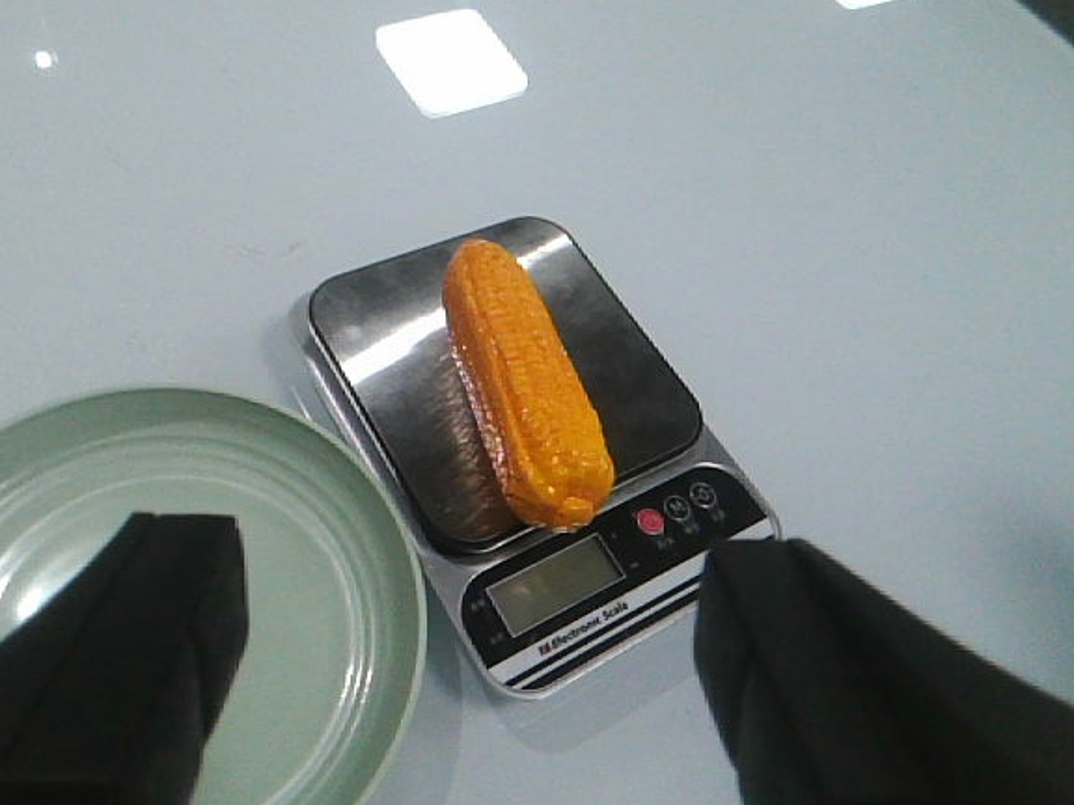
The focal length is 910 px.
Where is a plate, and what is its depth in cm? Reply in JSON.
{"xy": [2, 528], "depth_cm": 34.8}
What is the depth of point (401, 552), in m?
0.350
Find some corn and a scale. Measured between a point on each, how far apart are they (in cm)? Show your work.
Corn: at (534, 410), depth ≈ 33.8 cm
Scale: at (541, 602), depth ≈ 35.3 cm
Gap in the image plane ≈ 7.5 cm
Depth gap = 35.3 − 33.8 = 1.5 cm
Total distance = √(gap in the image plane² + depth gap²) = √(7.5² + 1.5²) = 7.6 cm
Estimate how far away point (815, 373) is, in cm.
47.4
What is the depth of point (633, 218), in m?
0.519
